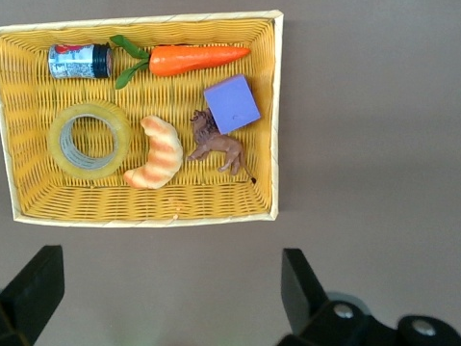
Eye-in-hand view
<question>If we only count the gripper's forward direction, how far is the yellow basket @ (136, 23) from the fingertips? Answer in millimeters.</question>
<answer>338 millimeters</answer>
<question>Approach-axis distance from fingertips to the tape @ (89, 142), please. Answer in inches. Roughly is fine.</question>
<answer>16 inches</answer>
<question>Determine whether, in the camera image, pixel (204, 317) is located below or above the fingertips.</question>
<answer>below</answer>
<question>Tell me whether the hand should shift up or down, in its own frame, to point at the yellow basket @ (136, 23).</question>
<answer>up</answer>
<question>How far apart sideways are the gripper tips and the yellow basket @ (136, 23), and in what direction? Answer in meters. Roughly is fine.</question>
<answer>left 0.07 meters</answer>
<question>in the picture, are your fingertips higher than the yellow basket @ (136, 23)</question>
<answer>no</answer>
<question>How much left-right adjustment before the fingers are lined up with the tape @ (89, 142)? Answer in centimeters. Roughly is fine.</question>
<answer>left 16 centimeters</answer>
